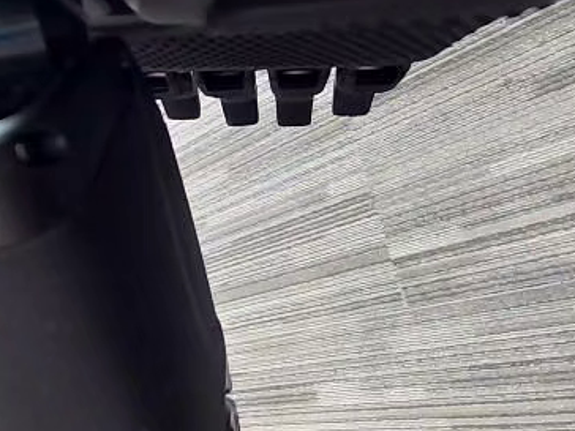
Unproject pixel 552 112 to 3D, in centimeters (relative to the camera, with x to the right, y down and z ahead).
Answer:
(29.9, -11.7, 56.2)

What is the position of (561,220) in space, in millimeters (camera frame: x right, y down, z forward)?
(307, 4, 568)

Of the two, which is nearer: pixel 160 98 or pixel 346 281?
pixel 160 98

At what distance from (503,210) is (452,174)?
72 mm

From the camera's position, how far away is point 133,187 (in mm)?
57

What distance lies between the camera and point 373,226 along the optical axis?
0.688m

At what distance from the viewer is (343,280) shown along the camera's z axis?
719 mm

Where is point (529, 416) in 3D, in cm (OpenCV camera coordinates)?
(28.1, 23.2, 59.8)

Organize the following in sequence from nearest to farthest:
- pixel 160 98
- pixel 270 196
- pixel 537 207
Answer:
pixel 160 98, pixel 537 207, pixel 270 196

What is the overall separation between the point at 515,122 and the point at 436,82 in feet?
0.351

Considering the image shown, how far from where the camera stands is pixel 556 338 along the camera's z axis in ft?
1.899

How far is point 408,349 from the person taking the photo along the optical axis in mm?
672

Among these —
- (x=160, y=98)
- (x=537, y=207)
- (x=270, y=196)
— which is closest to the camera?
(x=160, y=98)

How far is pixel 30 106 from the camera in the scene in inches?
1.81

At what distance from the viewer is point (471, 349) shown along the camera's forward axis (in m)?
0.629

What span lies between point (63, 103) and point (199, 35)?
0.023 meters

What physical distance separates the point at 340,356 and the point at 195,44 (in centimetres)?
70.7

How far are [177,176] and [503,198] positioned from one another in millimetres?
588

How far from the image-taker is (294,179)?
2.486ft

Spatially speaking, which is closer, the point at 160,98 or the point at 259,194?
the point at 160,98

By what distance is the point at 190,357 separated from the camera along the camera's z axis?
66 millimetres

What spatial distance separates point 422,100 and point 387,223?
0.563ft
